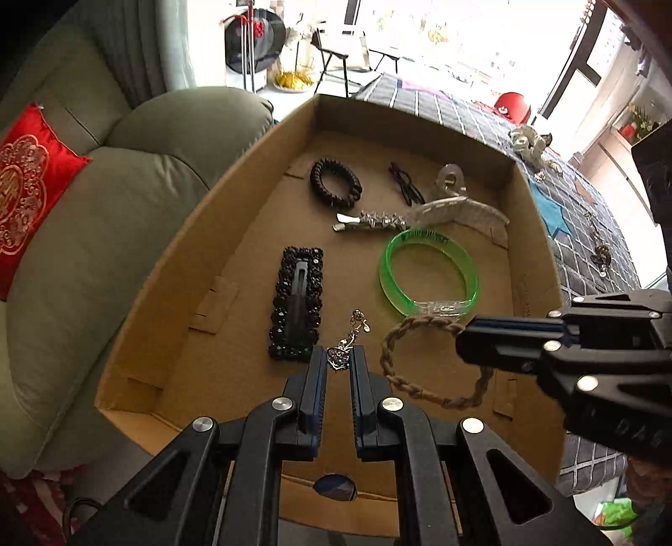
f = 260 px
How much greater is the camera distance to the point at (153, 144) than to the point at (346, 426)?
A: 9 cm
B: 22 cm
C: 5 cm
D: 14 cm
B
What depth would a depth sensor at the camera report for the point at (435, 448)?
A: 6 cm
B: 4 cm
A
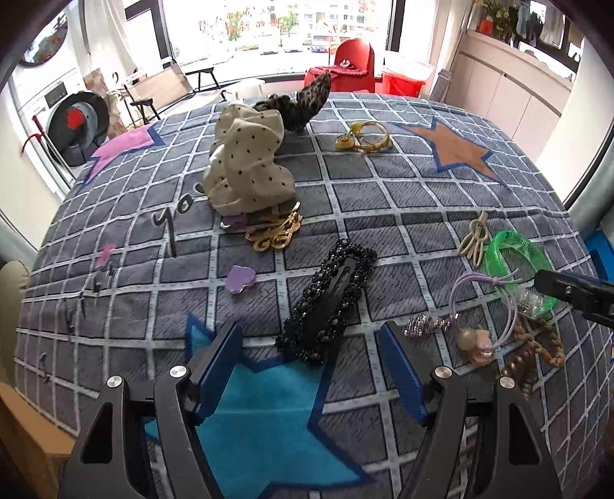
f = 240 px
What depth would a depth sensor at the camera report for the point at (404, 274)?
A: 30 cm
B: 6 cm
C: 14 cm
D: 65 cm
C
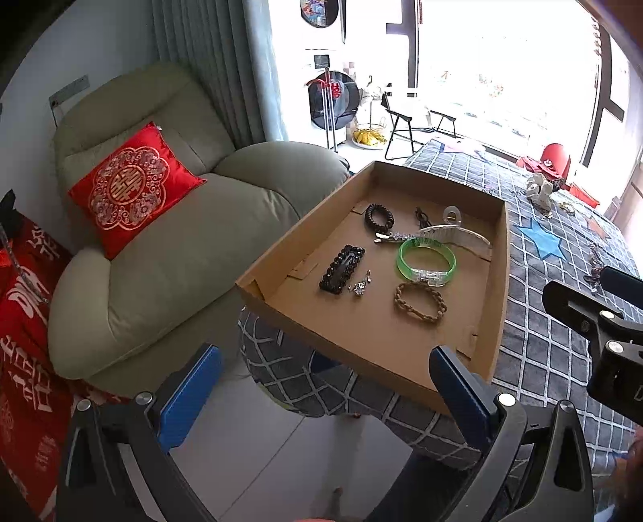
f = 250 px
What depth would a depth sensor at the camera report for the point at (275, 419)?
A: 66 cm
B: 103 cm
A
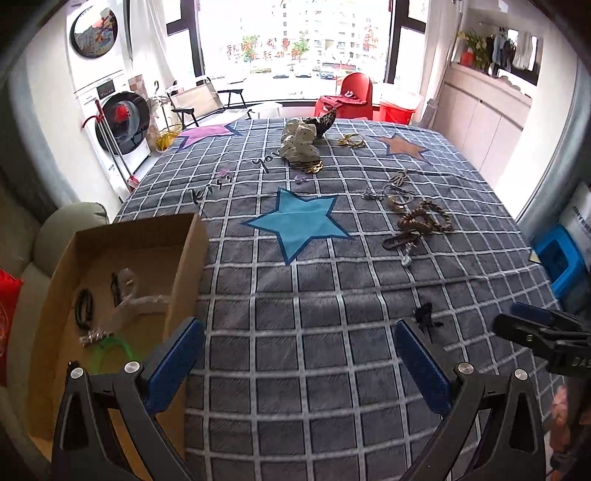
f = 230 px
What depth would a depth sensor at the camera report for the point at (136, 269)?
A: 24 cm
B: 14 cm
A
